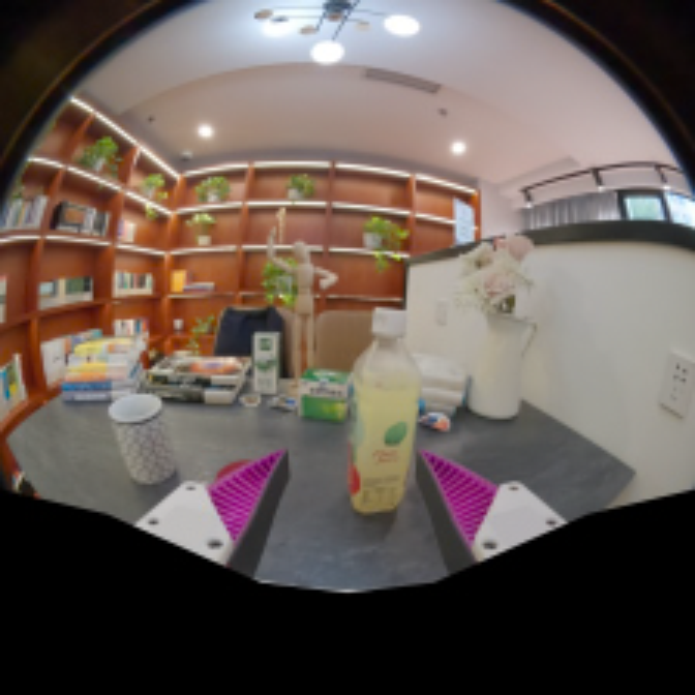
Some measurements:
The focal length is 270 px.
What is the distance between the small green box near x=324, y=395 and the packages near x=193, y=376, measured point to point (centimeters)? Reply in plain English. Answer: roughly 29.7 centimeters
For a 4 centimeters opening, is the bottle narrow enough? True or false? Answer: false
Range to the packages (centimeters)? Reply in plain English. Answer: 52.1 centimeters, roughly.
